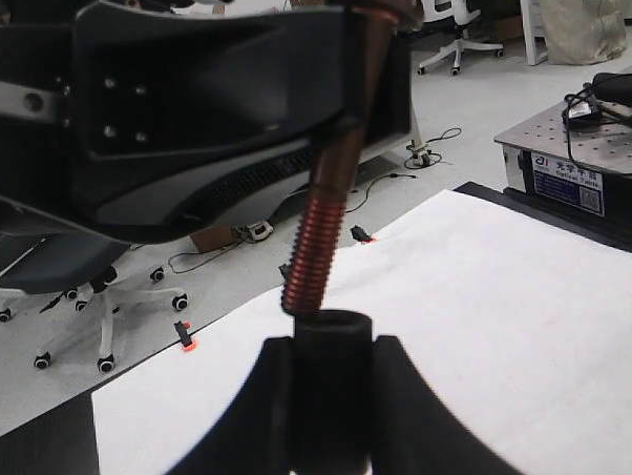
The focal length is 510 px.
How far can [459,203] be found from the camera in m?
0.767

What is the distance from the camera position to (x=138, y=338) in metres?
2.123

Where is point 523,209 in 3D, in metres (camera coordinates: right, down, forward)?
(0.298, -0.040, 0.738)

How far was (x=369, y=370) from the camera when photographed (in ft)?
0.347

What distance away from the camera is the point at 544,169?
73.2cm

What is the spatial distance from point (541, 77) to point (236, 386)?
3.112 meters

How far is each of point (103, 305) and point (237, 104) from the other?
2277mm

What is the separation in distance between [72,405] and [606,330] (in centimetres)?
61.7

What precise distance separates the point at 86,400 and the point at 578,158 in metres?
0.701

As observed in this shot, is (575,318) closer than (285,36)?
No

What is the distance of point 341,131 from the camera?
10.0 centimetres

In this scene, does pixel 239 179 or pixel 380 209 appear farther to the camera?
pixel 380 209

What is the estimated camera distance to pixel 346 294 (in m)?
0.670

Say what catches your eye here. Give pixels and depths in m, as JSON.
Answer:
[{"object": "sleeve", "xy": [331, 398], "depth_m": 0.107}]

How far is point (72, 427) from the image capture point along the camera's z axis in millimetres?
631

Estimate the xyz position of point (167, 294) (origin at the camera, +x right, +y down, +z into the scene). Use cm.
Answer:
(-64.3, 24.7, 226.6)

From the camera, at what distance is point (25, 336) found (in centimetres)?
241.3

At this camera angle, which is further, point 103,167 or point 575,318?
point 575,318
